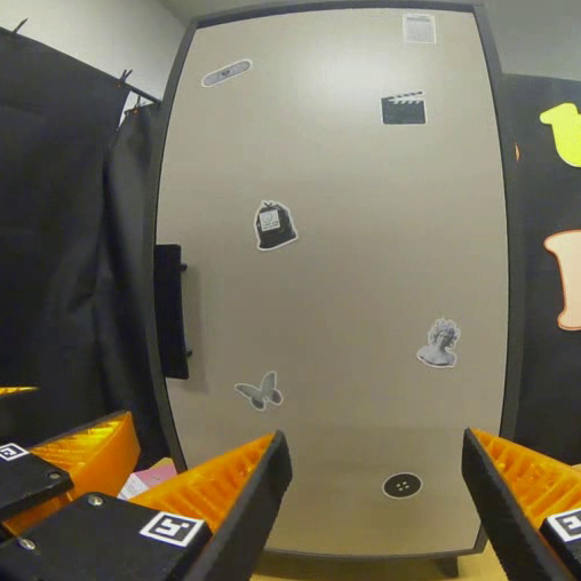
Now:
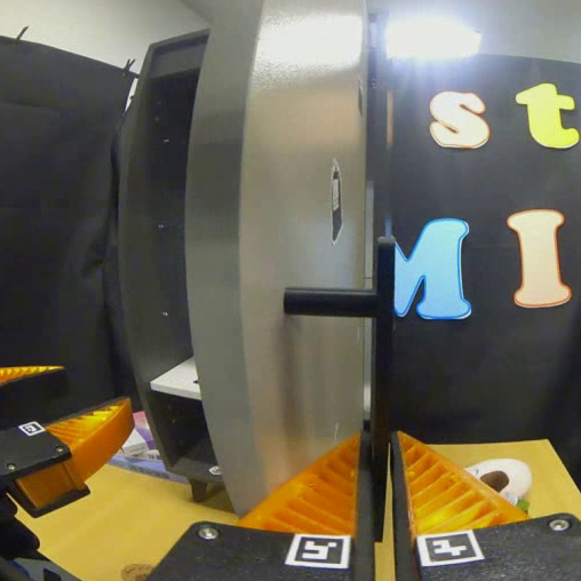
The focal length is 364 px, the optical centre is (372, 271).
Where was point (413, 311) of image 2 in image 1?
hidden
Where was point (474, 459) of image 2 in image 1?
hidden
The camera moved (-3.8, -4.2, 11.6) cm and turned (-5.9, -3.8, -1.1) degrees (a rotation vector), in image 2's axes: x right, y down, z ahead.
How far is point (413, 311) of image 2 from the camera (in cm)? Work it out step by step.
Same point in image 1: hidden, so can't triangulate
Depth ≈ 91.0 cm
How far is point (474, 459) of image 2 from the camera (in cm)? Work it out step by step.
Same point in image 1: hidden, so can't triangulate
Depth ≈ 71.5 cm
